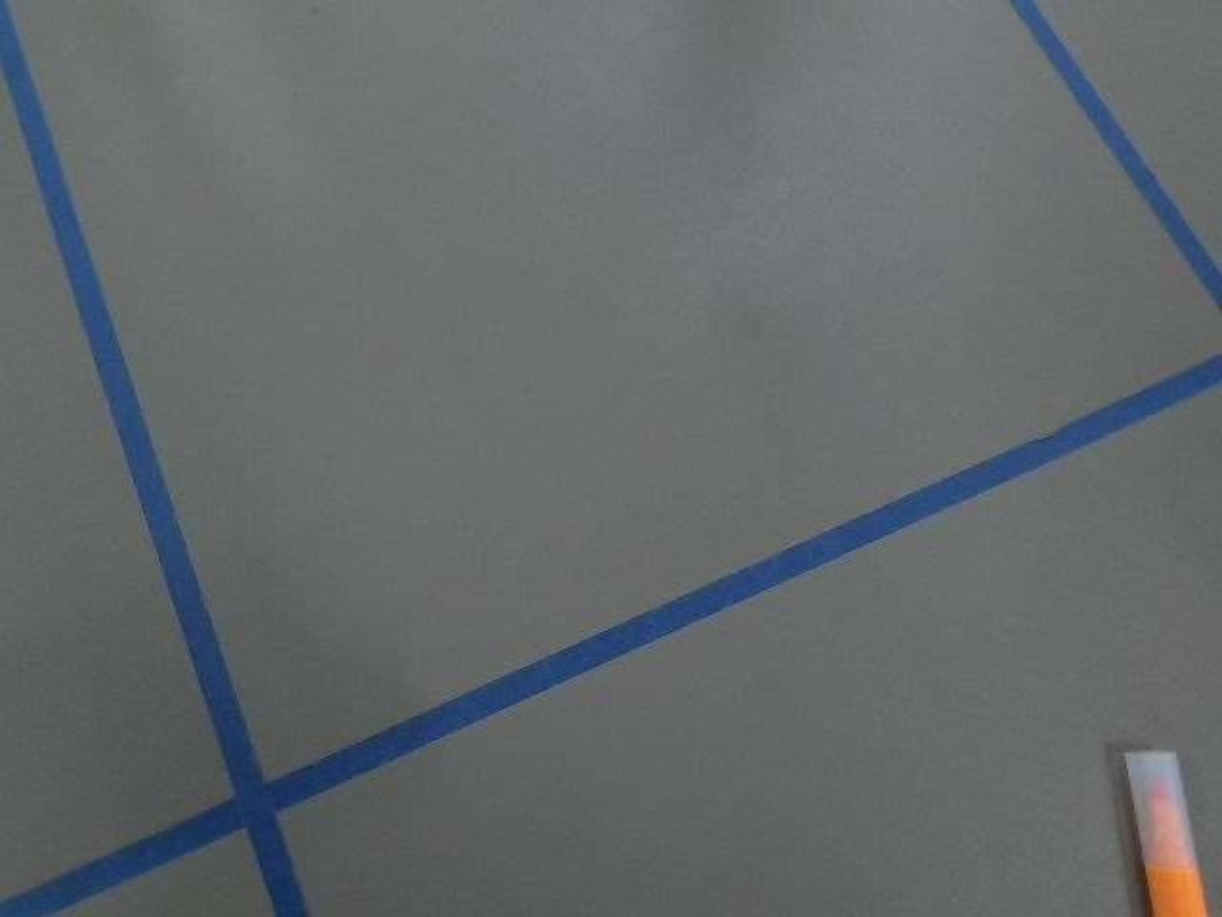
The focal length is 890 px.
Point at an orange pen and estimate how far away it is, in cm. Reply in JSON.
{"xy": [1173, 874], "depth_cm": 29.3}
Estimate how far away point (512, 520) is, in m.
0.320
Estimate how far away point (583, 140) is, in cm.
36.0
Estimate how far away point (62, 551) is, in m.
0.313
